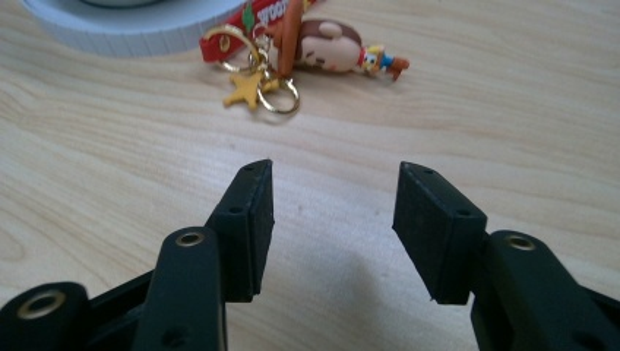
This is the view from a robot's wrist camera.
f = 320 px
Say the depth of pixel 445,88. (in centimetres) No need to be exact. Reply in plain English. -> From the viewpoint of this photo, pixel 445,88 is 18cm away.
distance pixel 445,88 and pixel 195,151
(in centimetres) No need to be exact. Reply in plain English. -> Pixel 445,88 and pixel 195,151 sit about 14cm from each other.
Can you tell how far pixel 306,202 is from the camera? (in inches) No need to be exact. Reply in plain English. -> The range from the camera to pixel 306,202 is 5in.
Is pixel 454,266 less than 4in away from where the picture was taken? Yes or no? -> yes
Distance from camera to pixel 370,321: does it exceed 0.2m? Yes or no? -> no
